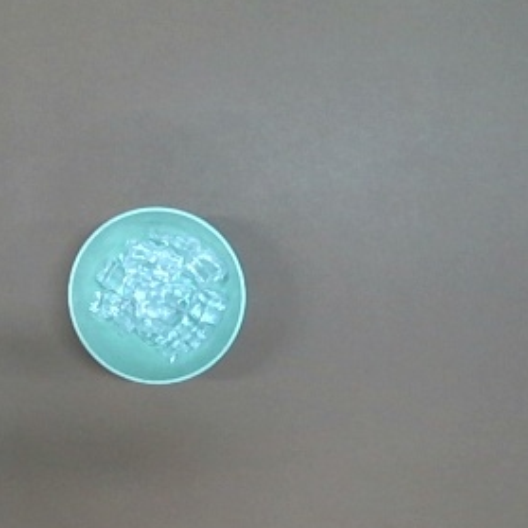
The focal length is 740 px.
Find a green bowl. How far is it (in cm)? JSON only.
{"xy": [118, 351], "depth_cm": 58.5}
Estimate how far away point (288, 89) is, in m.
0.581
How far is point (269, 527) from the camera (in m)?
0.643
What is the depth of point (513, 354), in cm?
61.5
